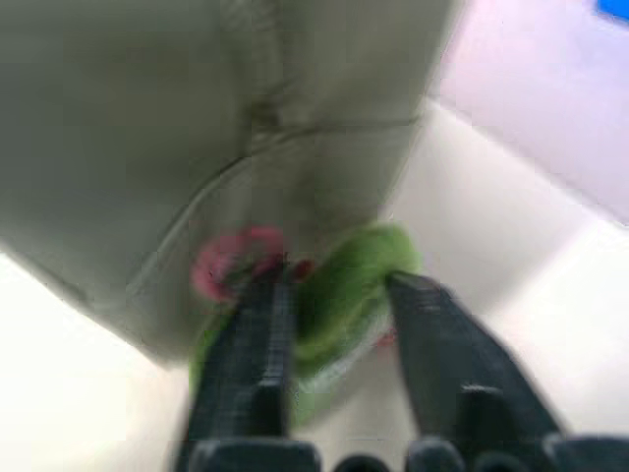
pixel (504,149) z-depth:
21.4 centimetres.
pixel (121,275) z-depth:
8.3 centimetres.
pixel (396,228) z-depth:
10.7 centimetres.
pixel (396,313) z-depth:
9.0 centimetres.
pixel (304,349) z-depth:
9.7 centimetres.
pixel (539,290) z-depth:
16.7 centimetres.
